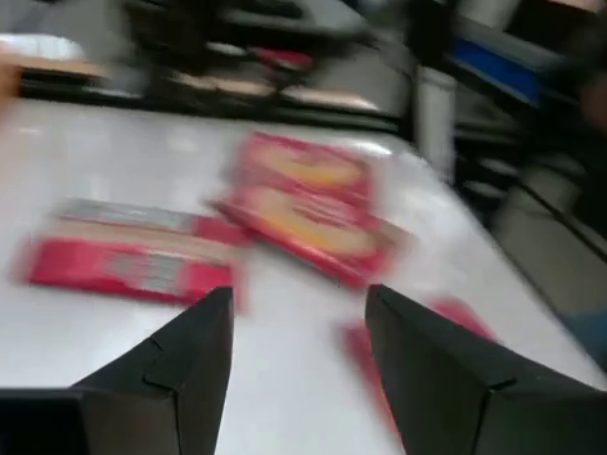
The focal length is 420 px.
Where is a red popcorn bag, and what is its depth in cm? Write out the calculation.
Location: (144, 252)
Endpoints: (41, 238), (240, 267)
Size in pixels = sqrt((240 - 41)^2 + (267 - 238)^2) = 201 px
Actual size ≈ 15.3 cm
Distance = focal length * actual size / size in pixels = 420 * 15.3 / 201 = 32.0 cm
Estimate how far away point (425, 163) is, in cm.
56.6
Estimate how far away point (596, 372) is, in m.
0.313
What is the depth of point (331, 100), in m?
0.675
